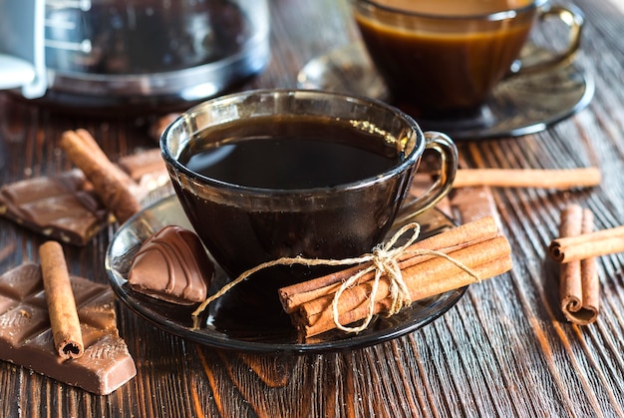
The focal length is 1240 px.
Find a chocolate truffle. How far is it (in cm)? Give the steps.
Position in the image: (172, 267)
Endpoints: (133, 259), (213, 274)
Span in the image = sqrt((213 - 133)^2 + (274 - 259)^2) = 81 px
Real span ≈ 3.0 cm
Depth = focal length * real span / span in the image = 1240 * 3.0 / 81 = 45.9 cm
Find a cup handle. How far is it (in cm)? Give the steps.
Position in the image: (440, 182)
Endpoints: (404, 221), (451, 139)
Span in the image = sqrt((451 - 404)^2 + (221 - 139)^2) = 95 px
Real span ≈ 3.7 cm
Depth = focal length * real span / span in the image = 1240 * 3.7 / 95 = 48.3 cm
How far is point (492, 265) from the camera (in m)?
0.460
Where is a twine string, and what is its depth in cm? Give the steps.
Position in the image: (377, 264)
Endpoints: (191, 314), (465, 264)
Span in the image = sqrt((465 - 191)^2 + (314 - 264)^2) = 279 px
Real span ≈ 9.9 cm
Depth = focal length * real span / span in the image = 1240 * 9.9 / 279 = 44.0 cm
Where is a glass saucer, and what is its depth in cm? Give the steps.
Position in the image: (248, 306)
Endpoints: (111, 279), (440, 315)
Span in the image = sqrt((440 - 111)^2 + (315 - 279)^2) = 331 px
Real span ≈ 11.8 cm
Depth = focal length * real span / span in the image = 1240 * 11.8 / 331 = 44.2 cm
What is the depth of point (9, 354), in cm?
44.5
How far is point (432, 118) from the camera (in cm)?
63.6
